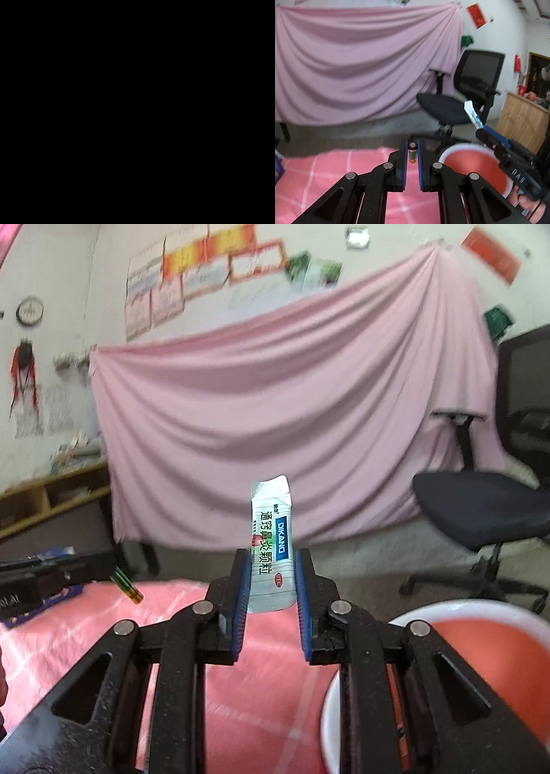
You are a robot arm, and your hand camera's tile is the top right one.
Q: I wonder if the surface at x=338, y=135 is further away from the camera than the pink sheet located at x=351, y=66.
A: Yes.
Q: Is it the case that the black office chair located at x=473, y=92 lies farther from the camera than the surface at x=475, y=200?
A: Yes.
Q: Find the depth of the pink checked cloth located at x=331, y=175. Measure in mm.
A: Estimated at 211 mm.
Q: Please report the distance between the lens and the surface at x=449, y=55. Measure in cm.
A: 106.2 cm.
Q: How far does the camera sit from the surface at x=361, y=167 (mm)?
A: Roughly 264 mm from the viewpoint.
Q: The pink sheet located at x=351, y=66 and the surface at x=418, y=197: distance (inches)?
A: approx 35.5 in
